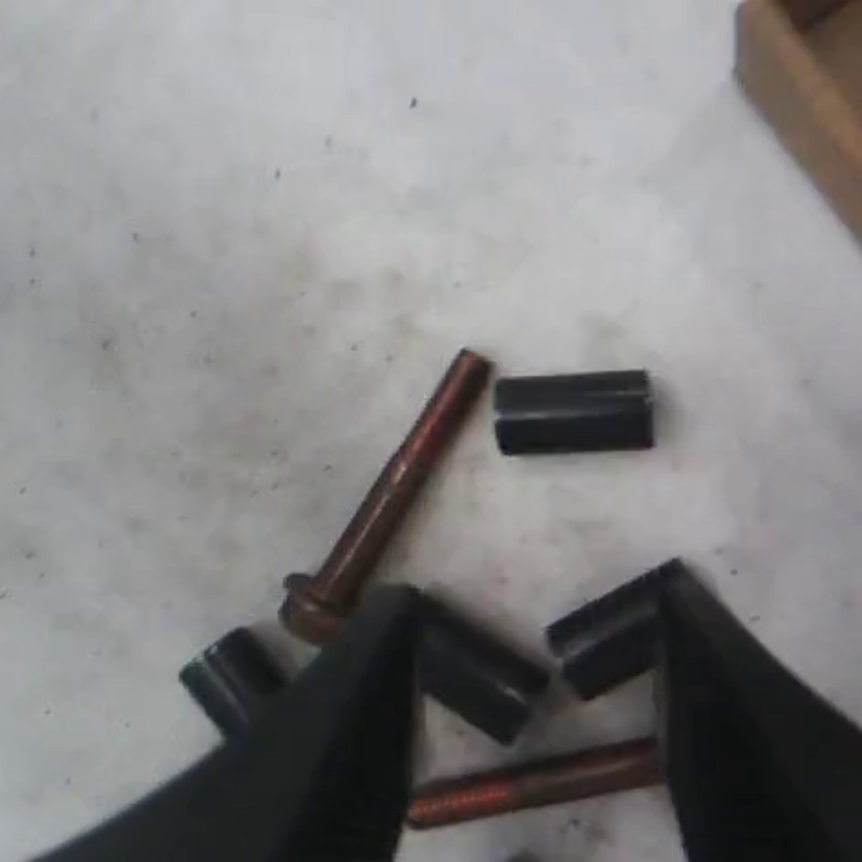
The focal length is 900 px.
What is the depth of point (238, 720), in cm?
19.6
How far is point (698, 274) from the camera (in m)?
0.204
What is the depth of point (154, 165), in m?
0.217
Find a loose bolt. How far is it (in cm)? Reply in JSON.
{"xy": [388, 495], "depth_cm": 20.0}
